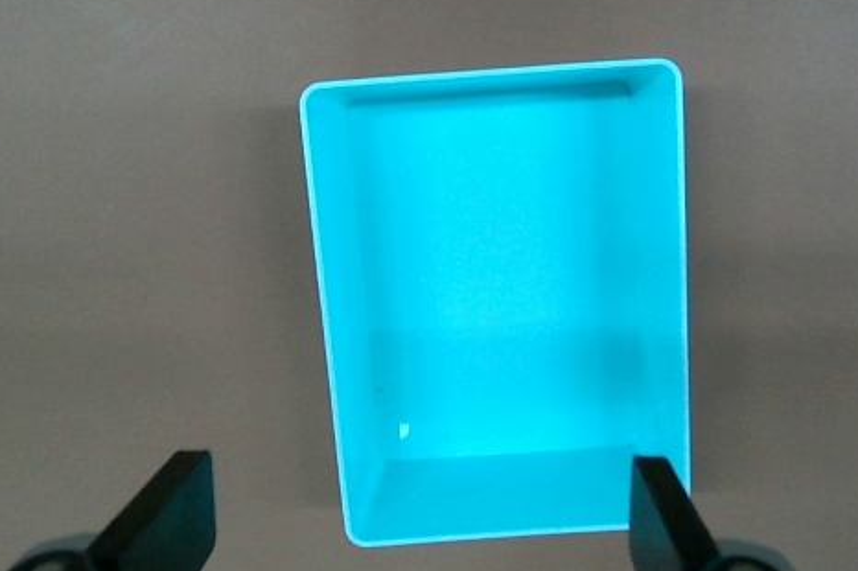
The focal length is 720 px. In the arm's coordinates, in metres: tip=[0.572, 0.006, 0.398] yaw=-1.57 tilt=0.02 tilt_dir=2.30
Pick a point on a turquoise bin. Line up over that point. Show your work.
Turquoise bin: pixel (498, 209)
Going straight down, the gripper lands at: (463, 222)
Gap right in the image ≈ 0.027 m
Gap up in the image ≈ 0.010 m
Image right, in the arm's axes = (cos(yaw), sin(yaw)) = (cos(-1.57), sin(-1.57)) = (0.001, -1.000)
Image up, in the arm's axes = (-sin(yaw), cos(yaw)) = (1.000, 0.001)
Move = gap right * image right + gap up * image up = 0.027 * (0.001, -1.000) + 0.010 * (1.000, 0.001) = (0.010, -0.027) m
Goal = tip + move = (0.572, 0.006) + (0.010, -0.027) = (0.582, -0.021) m
Length of the move = sqrt(0.010^2 + (-0.027)^2) = 0.029 m
Already lined up (within 0.02 m)? 0.029 >= 0.02, so no
